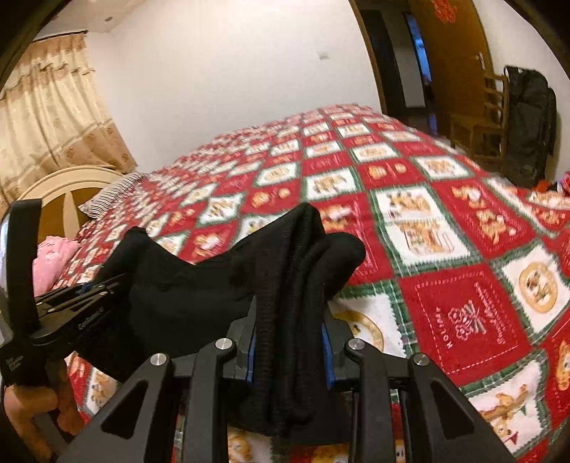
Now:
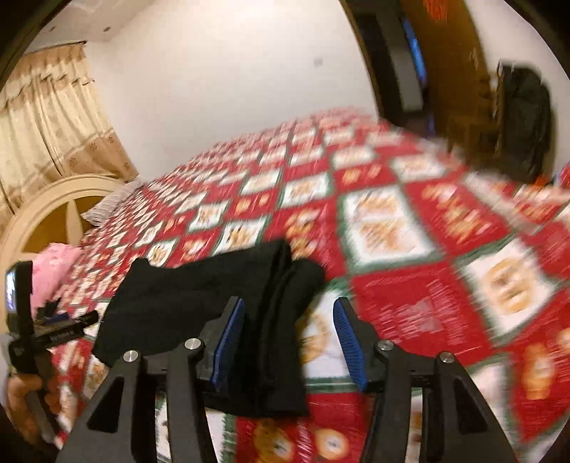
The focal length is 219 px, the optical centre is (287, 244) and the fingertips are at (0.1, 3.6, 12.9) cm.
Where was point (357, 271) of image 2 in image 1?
[403, 272]
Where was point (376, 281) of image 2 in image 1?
[424, 283]
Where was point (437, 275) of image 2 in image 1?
[478, 277]
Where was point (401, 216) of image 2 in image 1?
[436, 216]
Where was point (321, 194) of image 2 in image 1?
[348, 190]
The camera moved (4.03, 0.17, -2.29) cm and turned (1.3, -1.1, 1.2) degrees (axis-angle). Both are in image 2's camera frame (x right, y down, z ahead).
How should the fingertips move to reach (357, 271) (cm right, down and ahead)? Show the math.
Same point in image 1: (403, 272)
Lens distortion: too large to triangulate
Depth ≈ 18.8 cm
Right of the camera ≈ 6.3 cm
Down from the camera ≈ 2.4 cm
From the fingertips = (right, down, depth) − fingertips = (6.3, 2.4, 18.8) − (0.1, 3.6, 12.9) = (6.2, -1.2, 5.9) cm
Between the fingers? no
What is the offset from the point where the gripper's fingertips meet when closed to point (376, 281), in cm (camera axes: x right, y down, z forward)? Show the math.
Same point in image 1: (424, 283)
Lens distortion: too large to triangulate
Depth ≈ 17.2 cm
Right of the camera ≈ 7.5 cm
Down from the camera ≈ 3.1 cm
From the fingertips = (right, down, depth) − fingertips = (7.5, 3.1, 17.2) − (0.1, 3.6, 12.9) = (7.4, -0.5, 4.3) cm
Between the fingers? no
